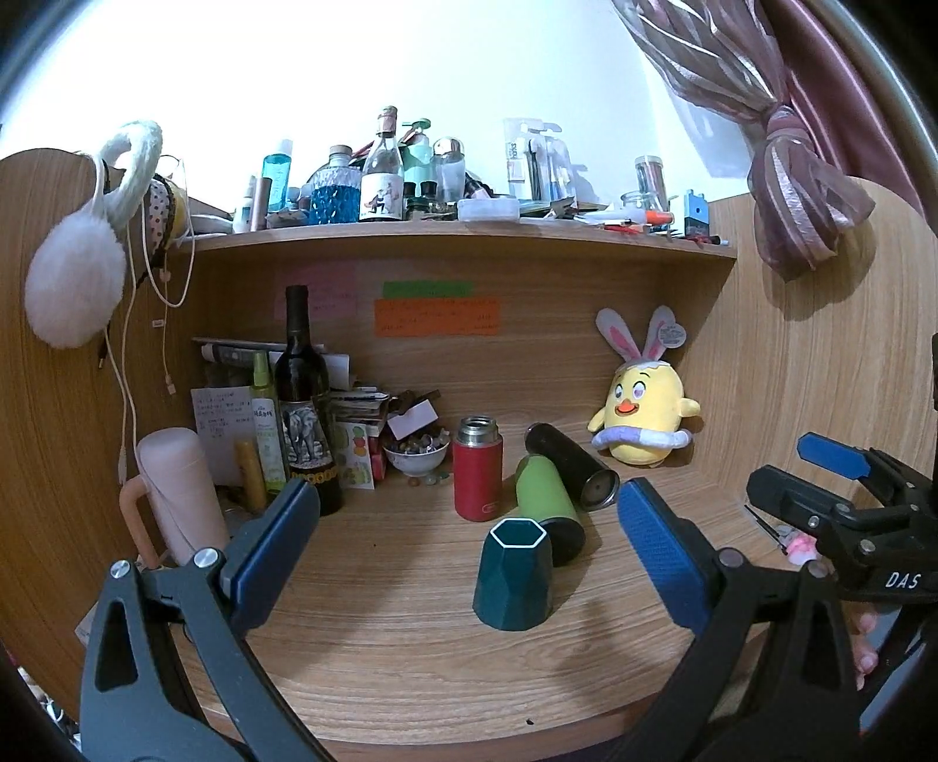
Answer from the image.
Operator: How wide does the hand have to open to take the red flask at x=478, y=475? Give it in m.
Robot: ~0.060 m.
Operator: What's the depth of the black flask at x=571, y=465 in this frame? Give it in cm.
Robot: ~47.4 cm.
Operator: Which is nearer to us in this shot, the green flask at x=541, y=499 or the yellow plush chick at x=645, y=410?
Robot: The green flask.
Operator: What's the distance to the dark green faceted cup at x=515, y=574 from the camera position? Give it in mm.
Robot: ~252 mm.
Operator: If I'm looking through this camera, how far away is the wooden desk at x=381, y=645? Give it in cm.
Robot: ~23.9 cm.
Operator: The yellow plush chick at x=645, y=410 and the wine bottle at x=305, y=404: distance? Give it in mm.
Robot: ~491 mm.
